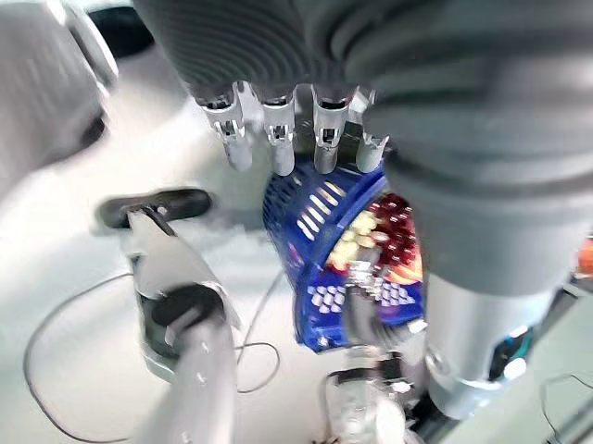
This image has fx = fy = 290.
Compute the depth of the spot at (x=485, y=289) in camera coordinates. Approximately 0.070 metres
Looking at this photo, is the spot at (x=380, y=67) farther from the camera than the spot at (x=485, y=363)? No
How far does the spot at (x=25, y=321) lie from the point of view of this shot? Approximately 0.594 metres
